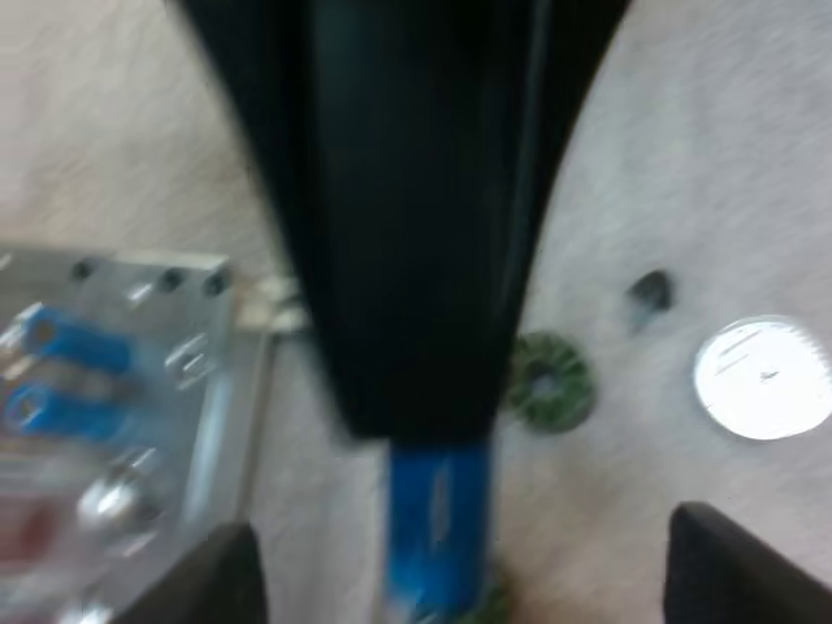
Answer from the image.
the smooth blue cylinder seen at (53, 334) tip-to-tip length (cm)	5
